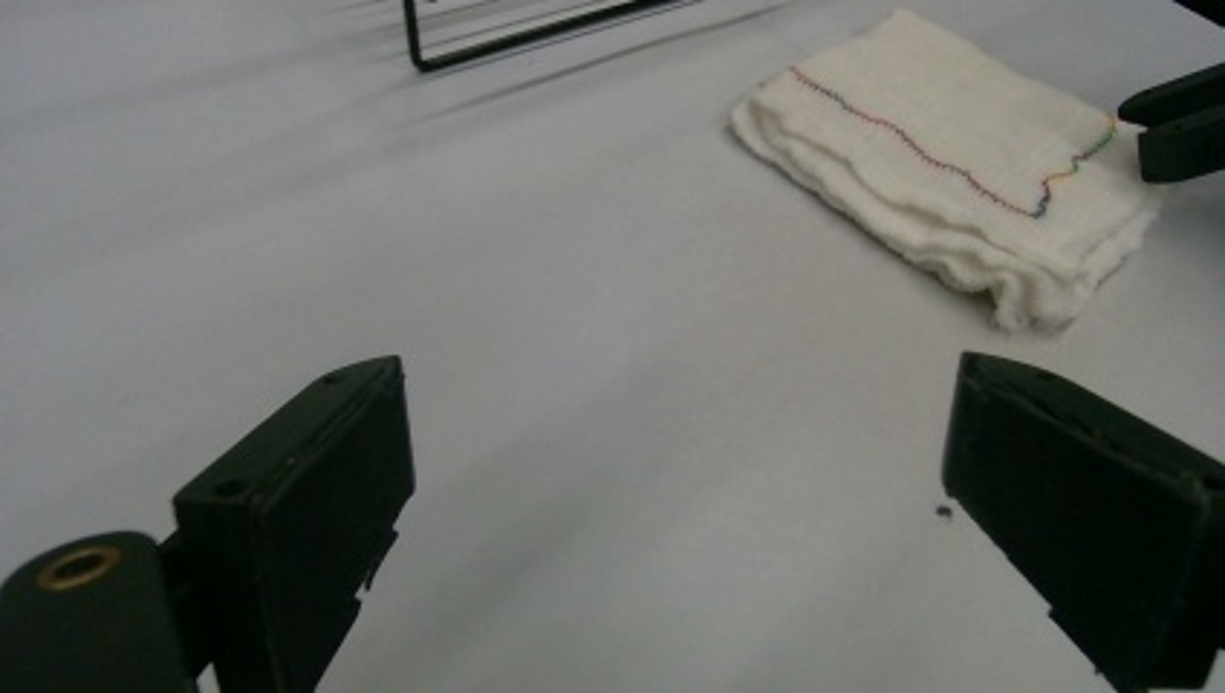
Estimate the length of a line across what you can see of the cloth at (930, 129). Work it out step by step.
Actual size ≈ 14.6 cm
Opposite edges: (821, 53), (1121, 263)
Size in the image = sqrt((1121 - 821)^2 + (263 - 53)^2) = 366 px
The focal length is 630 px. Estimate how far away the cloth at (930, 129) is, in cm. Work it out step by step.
Depth = focal length * actual size / size in the image = 630 * 14.6 / 366 = 25.1 cm
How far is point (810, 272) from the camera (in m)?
0.218
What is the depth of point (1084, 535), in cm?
7.1
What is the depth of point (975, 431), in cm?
8.6
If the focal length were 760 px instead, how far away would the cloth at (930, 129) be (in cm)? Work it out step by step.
Depth = focal length * actual size / size in the image = 760 * 14.6 / 366 = 30.3 cm
